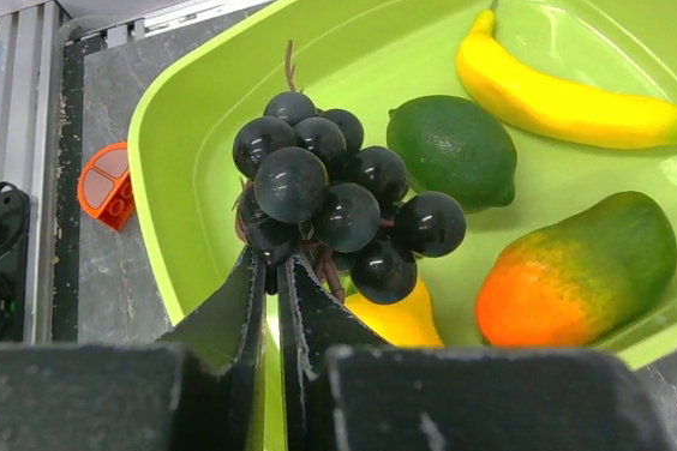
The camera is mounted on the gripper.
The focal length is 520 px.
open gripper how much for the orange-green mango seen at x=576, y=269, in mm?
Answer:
Best guess: 61 mm.
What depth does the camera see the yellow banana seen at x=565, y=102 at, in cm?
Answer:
It's roughly 31.9 cm from the lens.
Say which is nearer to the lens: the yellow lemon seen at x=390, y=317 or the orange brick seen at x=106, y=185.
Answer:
The yellow lemon is nearer the lens.
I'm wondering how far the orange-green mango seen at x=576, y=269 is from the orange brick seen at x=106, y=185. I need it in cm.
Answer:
It's about 30.7 cm.
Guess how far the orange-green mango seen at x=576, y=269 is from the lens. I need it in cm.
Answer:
The camera is 26.1 cm from the orange-green mango seen at x=576, y=269.
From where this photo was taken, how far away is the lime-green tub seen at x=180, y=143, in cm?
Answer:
I'd say 36.9 cm.
